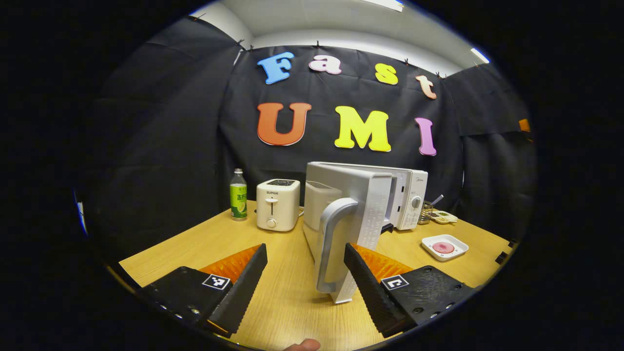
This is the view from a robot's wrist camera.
| farther target (point (223, 264), point (199, 224)) | point (199, 224) |
| distance from camera to point (202, 105) | 59.1 cm |
| depth reading for point (290, 59) | 77.3 cm |
| viewer distance to point (204, 183) | 67.8 cm |
| point (394, 182) or point (274, 71) farther away | point (274, 71) |
| distance point (274, 71) to point (204, 183) | 88.1 cm |
| point (199, 224) / point (394, 182) distance | 63.6 cm |
